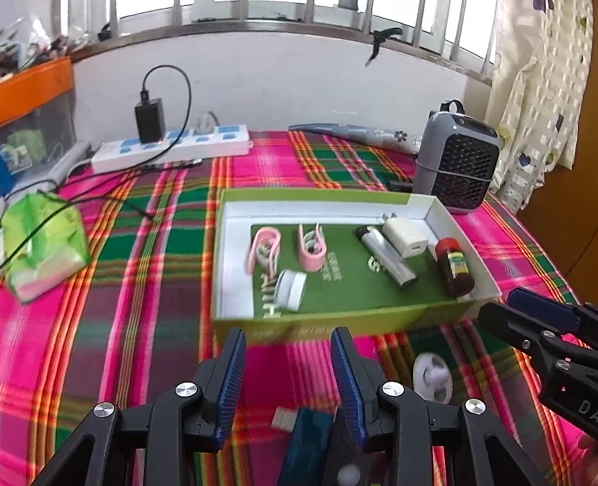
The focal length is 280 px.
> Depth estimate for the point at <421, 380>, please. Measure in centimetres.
approx. 15.4 centimetres
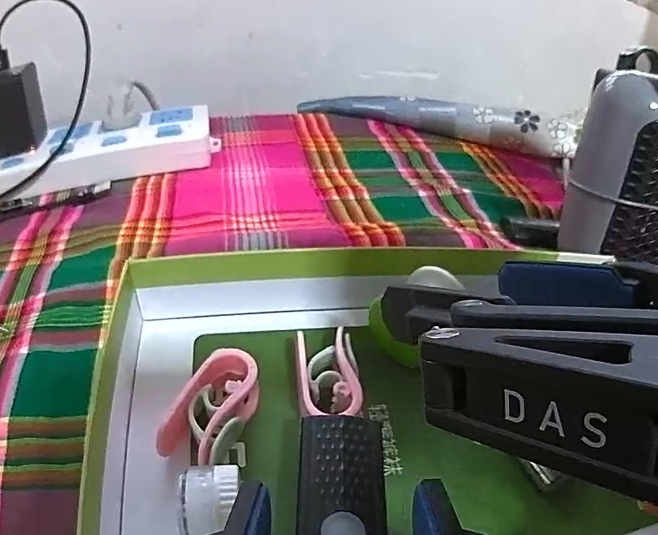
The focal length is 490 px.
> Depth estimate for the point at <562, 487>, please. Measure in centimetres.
approx. 15.9 centimetres
